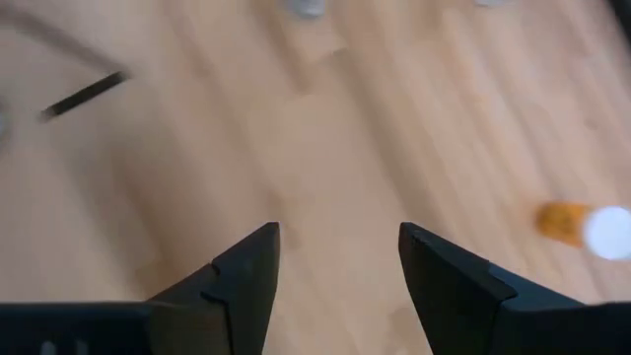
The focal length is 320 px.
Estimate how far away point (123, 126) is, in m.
0.332
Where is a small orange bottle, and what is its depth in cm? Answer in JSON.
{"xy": [582, 224], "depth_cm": 27.2}
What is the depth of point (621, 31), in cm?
32.3
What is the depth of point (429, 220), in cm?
33.2
